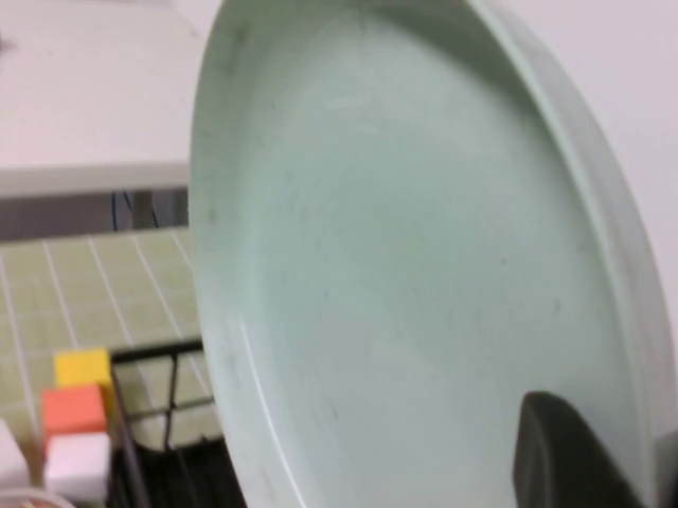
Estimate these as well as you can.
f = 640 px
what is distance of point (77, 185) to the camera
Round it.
Roughly 68 cm from the viewpoint.
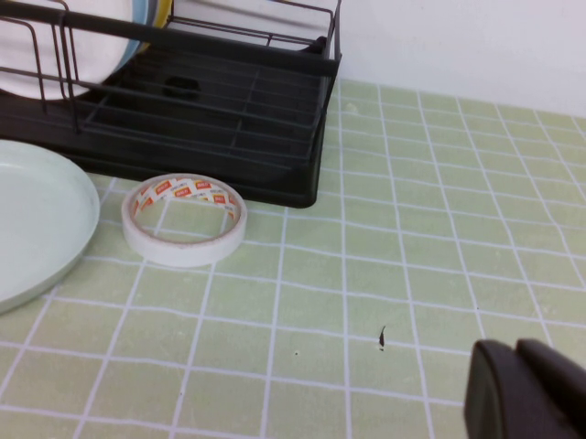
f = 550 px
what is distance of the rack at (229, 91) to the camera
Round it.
Roughly 54 cm from the viewpoint.
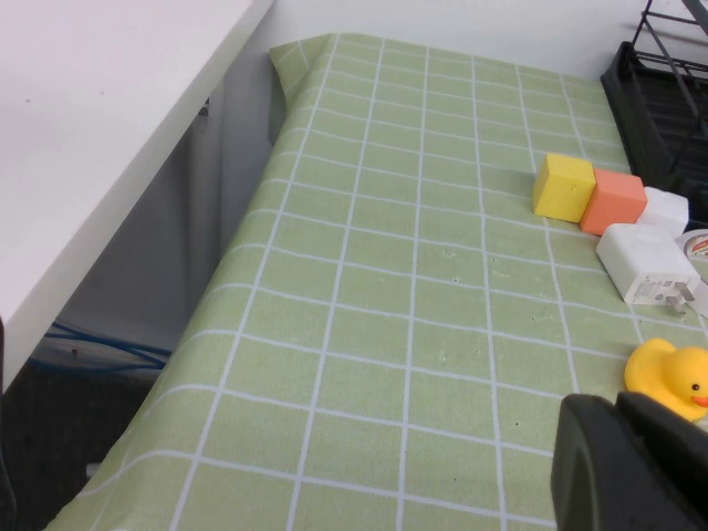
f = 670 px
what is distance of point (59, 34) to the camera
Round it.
Roughly 57 cm from the viewpoint.
